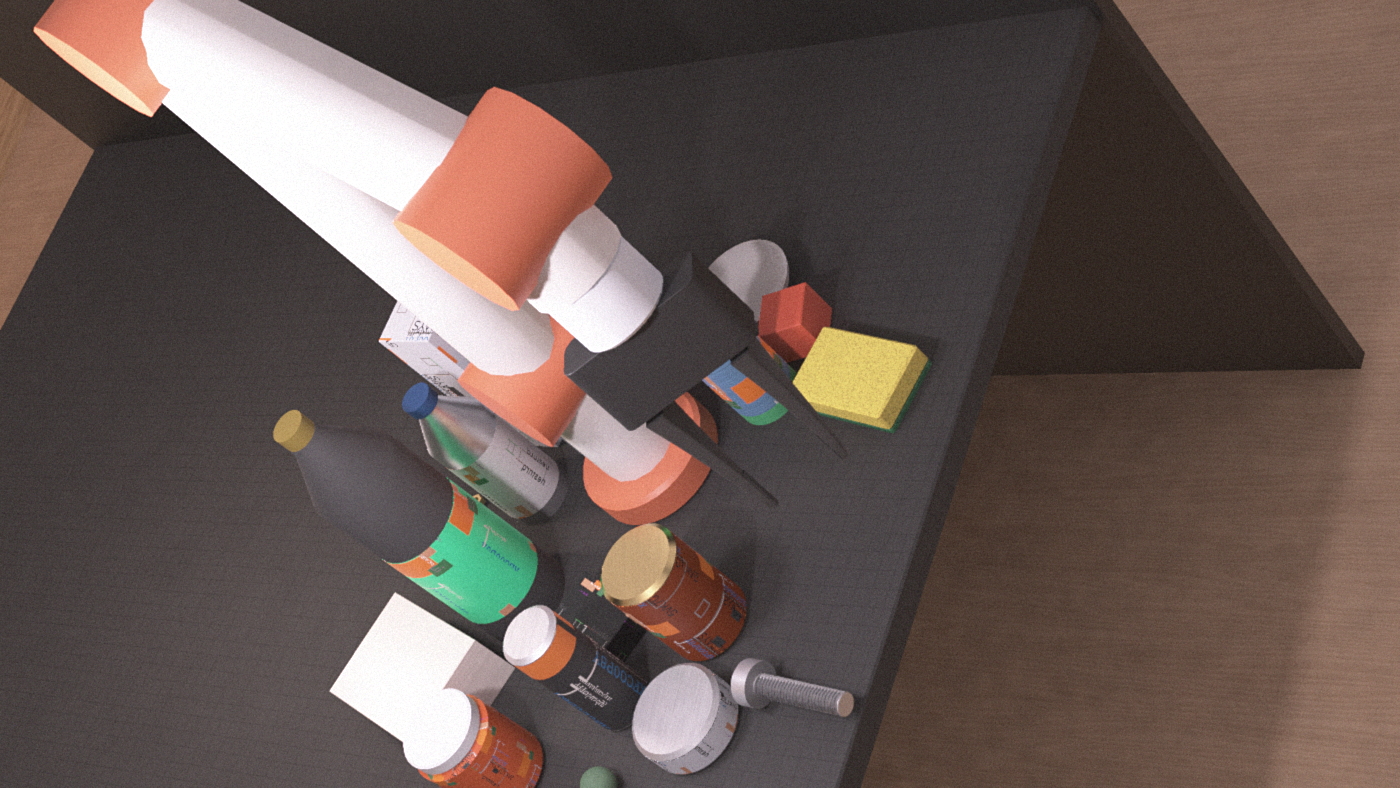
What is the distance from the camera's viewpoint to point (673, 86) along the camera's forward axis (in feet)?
7.429

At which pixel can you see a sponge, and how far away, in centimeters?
(861,378), 184.8 centimeters

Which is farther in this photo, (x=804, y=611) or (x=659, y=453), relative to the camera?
(x=659, y=453)

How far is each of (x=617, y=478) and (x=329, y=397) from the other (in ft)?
1.668

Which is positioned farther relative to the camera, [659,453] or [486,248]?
[659,453]

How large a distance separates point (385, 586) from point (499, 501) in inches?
7.16

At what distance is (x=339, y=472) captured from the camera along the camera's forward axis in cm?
179.8

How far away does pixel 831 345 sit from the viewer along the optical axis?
188.9 centimetres

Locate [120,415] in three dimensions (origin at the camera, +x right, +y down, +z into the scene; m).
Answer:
(-0.666, 0.025, 2.557)

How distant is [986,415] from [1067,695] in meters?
0.406

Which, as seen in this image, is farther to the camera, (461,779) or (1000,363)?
(1000,363)

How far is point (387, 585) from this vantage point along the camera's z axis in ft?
6.936

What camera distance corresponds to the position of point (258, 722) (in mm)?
2119

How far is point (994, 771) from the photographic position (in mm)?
2371

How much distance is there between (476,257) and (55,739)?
116.4 cm

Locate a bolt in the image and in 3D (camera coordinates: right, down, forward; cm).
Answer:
(768, 686), at (5.3, 22.8, 173.1)

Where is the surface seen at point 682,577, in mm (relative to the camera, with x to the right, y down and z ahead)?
(-14, 145, 1757)

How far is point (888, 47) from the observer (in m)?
2.097

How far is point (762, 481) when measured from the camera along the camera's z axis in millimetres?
1894
